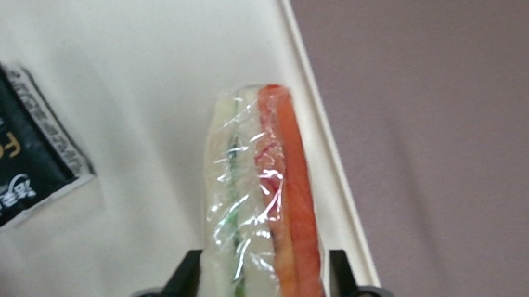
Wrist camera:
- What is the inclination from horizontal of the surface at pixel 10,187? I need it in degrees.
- about 4°
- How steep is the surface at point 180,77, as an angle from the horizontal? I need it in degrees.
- about 0°
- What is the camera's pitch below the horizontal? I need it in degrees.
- about 87°
